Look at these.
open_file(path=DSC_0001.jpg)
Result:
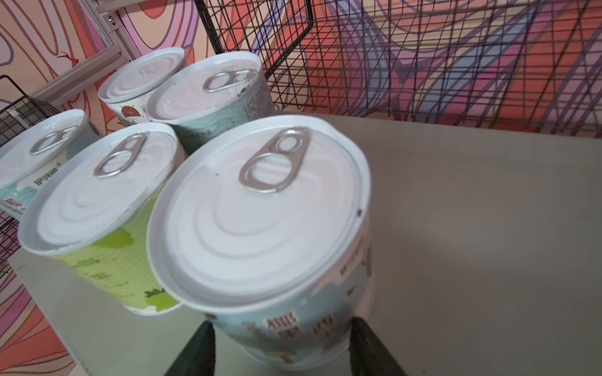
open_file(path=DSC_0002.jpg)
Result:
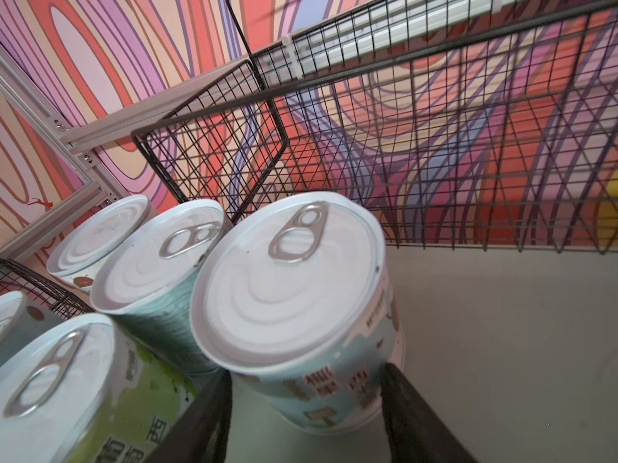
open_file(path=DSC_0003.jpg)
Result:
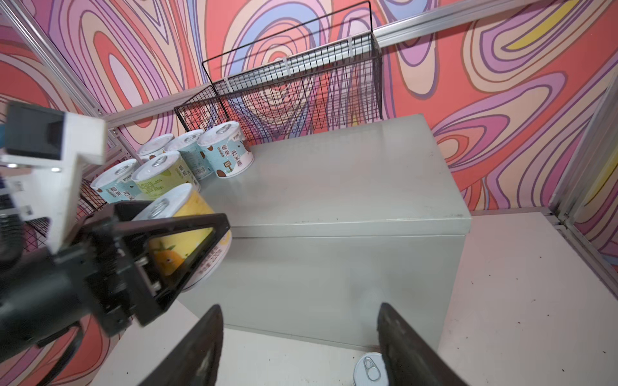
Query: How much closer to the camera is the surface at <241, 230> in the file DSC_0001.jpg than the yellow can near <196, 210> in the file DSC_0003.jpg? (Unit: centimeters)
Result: 11.5 centimetres
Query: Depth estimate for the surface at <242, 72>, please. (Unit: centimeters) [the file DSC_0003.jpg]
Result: 48.2 centimetres
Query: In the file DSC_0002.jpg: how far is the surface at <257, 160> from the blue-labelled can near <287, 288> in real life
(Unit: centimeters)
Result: 32.6 centimetres
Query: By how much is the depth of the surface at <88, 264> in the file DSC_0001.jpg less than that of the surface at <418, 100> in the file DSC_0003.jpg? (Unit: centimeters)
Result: 38.9 centimetres
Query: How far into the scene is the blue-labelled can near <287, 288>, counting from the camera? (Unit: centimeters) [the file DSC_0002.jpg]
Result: 8.9 centimetres
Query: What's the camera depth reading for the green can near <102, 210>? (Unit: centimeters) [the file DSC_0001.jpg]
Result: 10.0 centimetres
